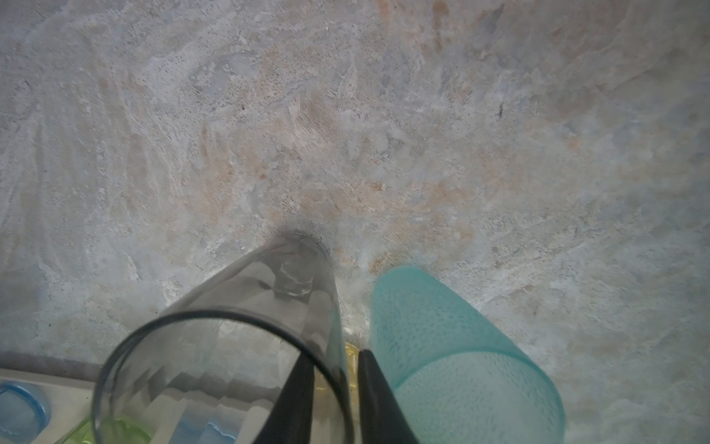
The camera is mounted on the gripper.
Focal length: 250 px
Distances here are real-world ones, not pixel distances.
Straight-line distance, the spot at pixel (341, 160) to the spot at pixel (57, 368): 13.0in.
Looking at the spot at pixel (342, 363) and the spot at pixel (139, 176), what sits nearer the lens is the spot at pixel (342, 363).
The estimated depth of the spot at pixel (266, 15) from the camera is 7.3in.
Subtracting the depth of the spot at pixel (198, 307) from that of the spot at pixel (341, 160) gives 5.2in.
